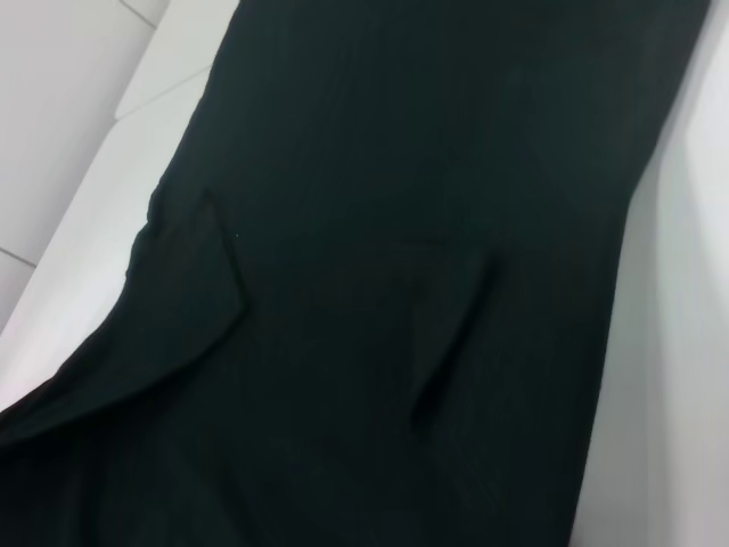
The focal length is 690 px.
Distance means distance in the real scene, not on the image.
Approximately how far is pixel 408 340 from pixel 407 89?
0.182 metres

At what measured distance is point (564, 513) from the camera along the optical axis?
249mm

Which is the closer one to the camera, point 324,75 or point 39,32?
point 324,75

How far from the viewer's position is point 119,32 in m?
0.996

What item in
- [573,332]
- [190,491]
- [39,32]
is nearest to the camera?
[573,332]

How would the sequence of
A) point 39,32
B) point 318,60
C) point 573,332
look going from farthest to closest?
point 39,32 > point 318,60 > point 573,332

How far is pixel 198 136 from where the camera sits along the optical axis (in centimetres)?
66.0

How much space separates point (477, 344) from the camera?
301 mm

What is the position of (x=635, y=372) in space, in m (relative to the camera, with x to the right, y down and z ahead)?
(0.098, 0.036, 0.258)

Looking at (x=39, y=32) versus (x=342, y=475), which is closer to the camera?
(x=342, y=475)

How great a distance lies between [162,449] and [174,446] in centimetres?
1.3

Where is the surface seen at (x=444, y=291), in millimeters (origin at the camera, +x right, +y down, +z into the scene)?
(35, 8, 329)

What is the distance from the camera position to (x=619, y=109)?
0.319 metres

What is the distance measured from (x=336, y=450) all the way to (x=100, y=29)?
862 mm

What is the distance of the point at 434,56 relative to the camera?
0.432 m

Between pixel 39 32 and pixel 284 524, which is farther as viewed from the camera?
pixel 39 32

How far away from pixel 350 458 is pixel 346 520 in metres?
0.028

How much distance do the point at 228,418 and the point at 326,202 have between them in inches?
5.70

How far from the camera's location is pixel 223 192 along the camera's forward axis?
21.66 inches

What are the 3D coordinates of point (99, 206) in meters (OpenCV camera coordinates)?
(-0.310, -0.078, 0.793)

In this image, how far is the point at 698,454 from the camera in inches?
9.04

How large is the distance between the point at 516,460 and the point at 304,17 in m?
0.466

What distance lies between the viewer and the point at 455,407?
293 millimetres
